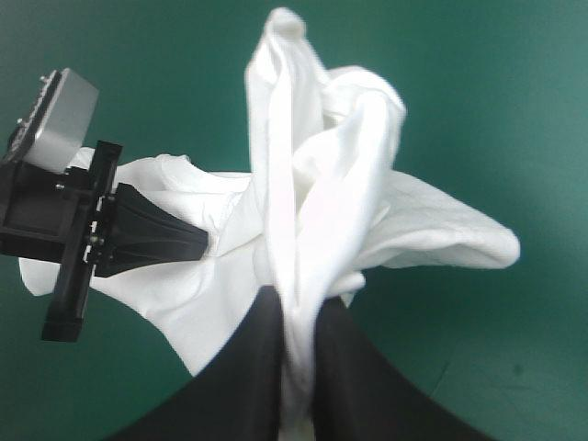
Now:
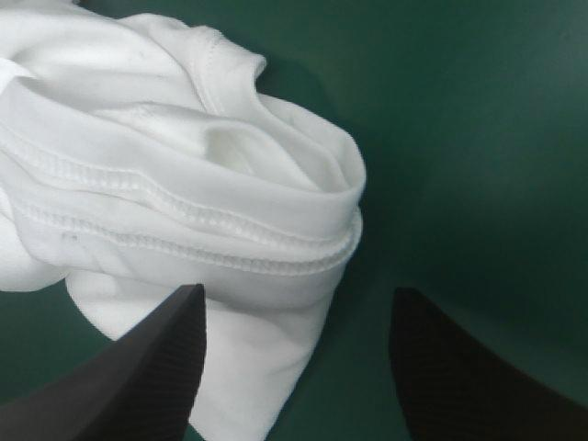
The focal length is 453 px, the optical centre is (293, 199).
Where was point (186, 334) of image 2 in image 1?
on the gripper
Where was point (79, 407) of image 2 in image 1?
on the gripper
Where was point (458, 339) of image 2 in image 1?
on the gripper
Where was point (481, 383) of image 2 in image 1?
on the gripper
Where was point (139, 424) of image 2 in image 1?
on the gripper
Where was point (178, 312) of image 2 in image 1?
on the gripper
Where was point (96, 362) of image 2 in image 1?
on the gripper
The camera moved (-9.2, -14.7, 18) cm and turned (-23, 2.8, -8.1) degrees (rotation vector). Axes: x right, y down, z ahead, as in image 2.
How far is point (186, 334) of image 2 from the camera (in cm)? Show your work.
Match in image 1: it moves with the camera, so can't triangulate
Depth ≈ 10.2 cm
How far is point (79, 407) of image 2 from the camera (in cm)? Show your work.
Match in image 1: it moves with the camera, so can't triangulate
Depth ≈ 6.6 cm
